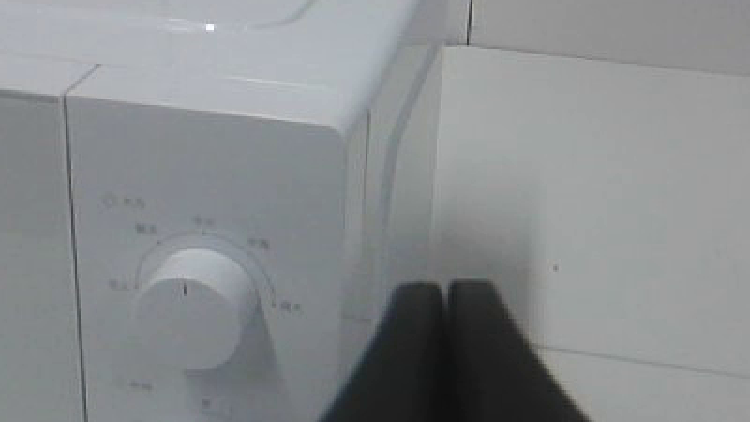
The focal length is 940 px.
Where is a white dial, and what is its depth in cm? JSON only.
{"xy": [195, 306], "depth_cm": 30.6}
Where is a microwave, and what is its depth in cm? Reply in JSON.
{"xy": [134, 139], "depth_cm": 30.3}
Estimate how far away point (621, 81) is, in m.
1.024
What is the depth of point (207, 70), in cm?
32.7
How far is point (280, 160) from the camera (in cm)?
30.0
